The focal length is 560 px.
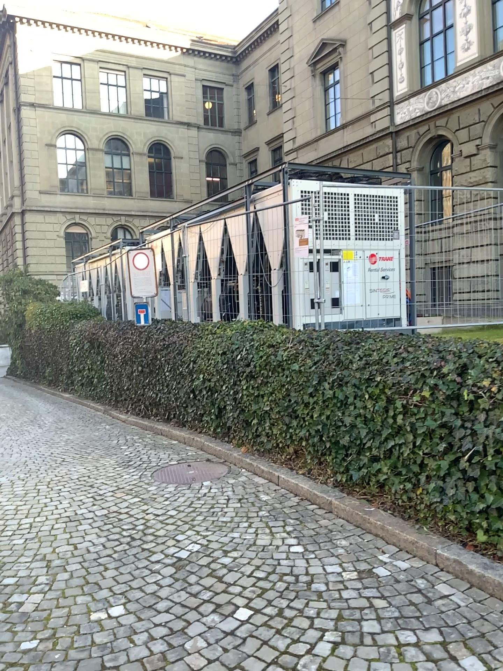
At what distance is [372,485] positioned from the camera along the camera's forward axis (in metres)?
4.00

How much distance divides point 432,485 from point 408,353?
92 cm

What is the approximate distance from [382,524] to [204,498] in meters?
1.46

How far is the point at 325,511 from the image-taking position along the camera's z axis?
3.99 meters

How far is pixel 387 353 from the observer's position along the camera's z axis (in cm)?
412

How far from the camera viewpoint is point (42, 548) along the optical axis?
3.66m

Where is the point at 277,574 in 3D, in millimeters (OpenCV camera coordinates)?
(156, 1401, 3174)

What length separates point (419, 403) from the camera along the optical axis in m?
3.69

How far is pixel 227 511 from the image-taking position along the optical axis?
13.5ft

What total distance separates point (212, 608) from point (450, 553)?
4.52 ft

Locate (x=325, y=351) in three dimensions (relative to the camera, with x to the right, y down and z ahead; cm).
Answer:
(63, 19, 470)

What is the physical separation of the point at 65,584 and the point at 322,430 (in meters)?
2.24

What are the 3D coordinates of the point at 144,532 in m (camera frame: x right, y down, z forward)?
(-0.73, 1.40, 3.82)

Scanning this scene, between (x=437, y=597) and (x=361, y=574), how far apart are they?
43 centimetres

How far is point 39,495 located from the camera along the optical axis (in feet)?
15.2

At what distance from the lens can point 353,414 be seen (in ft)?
13.8

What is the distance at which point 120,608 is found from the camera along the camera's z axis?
2918 millimetres
